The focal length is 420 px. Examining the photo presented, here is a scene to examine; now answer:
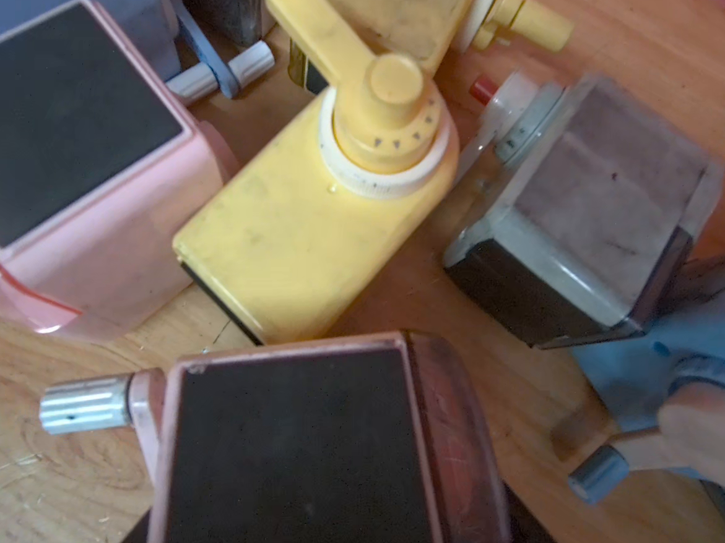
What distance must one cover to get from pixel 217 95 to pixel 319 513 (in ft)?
0.56

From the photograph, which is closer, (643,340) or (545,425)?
(643,340)

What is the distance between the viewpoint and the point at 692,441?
0.401 ft

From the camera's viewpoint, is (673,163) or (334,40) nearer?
(334,40)

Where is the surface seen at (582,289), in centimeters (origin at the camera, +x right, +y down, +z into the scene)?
(6.6, 0.5, 12.9)

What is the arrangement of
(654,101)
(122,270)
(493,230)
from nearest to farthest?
(122,270), (493,230), (654,101)

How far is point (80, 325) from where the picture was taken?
116mm

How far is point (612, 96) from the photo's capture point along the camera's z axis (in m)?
0.15

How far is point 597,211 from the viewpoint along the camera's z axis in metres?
0.13

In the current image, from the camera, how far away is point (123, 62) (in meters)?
0.10

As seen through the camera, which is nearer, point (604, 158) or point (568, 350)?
point (604, 158)

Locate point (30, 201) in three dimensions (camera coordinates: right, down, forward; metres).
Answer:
(-0.073, -0.014, 0.087)

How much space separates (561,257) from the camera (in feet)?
0.42

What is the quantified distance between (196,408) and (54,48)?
3.57 inches

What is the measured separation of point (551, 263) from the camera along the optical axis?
13.0cm

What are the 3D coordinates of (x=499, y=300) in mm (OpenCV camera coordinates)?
(51, 10, 161)

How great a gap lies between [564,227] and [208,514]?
119mm

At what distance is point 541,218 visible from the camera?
13.0 centimetres

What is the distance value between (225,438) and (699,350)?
5.13 inches

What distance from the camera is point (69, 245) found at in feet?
0.29

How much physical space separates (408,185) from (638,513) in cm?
15.7

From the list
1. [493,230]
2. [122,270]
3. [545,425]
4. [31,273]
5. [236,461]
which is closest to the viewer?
[236,461]

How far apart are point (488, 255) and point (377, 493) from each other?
0.321ft
